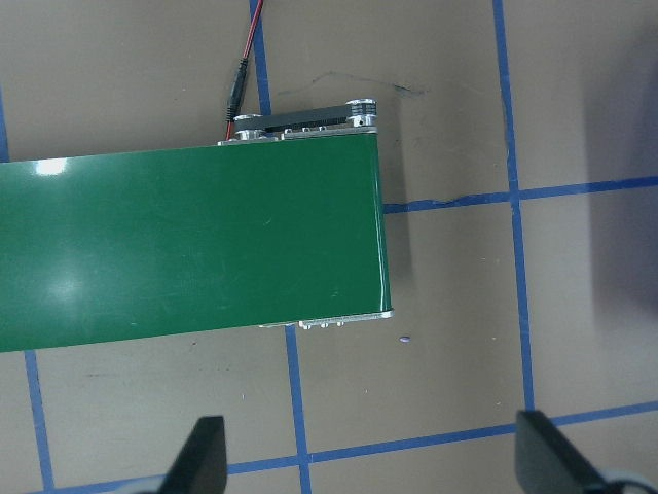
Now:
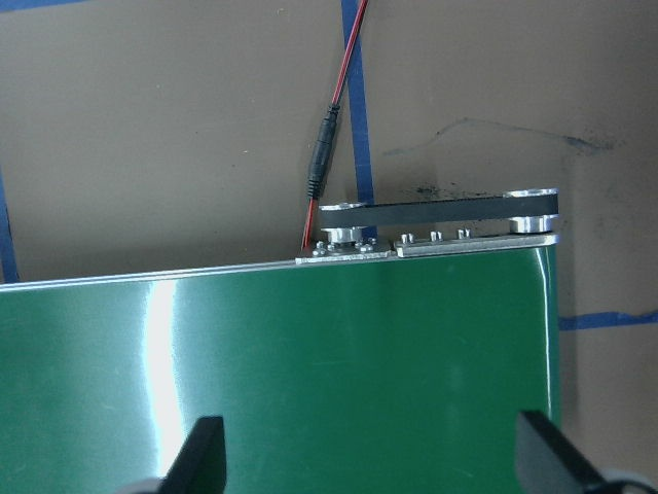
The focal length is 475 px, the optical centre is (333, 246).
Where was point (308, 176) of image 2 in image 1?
[227, 106]
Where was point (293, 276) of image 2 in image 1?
[216, 151]
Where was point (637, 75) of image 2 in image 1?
[435, 48]
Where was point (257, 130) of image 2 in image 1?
[192, 75]
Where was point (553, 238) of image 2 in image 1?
[374, 129]
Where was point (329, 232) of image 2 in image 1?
[240, 133]
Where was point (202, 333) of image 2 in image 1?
[155, 190]
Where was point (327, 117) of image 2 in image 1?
[239, 67]
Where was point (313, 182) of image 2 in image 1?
[230, 109]
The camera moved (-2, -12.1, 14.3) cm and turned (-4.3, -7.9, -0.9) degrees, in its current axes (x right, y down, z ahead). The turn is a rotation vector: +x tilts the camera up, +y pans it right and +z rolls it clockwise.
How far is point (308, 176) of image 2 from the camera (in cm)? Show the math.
Match in image 1: (227, 106)
Lens distortion: small
Corrected for the turn = (227, 106) rotated by (4.3, 7.9, 0.9) degrees = (295, 68)
Disparity in y = 68 - 176 = -108 px
Pixels from centre = 68 - 246 = -178 px
Depth = (focal length × move down - pixels from centre × move ahead) / disparity = (475 × (-12.1) - (-178) × 14.3) / (-108) = (-5747.5 - (-2545.4)) / (-108) = -3202.1 / (-108) = 29.6 cm
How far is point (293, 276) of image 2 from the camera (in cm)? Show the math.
Match in image 1: (216, 151)
Lens distortion: small
Corrected for the turn = (216, 151) rotated by (4.3, 7.9, 0.9) degrees = (284, 115)
Disparity in y = 115 - 276 = -161 px
Pixels from centre = 115 - 246 = -131 px
Depth = (focal length × move down - pixels from centre × move ahead) / disparity = (475 × (-12.1) - (-131) × 14.3) / (-161) = (-5747.5 - (-1873.3)) / (-161) = -3874.2 / (-161) = 24.1 cm
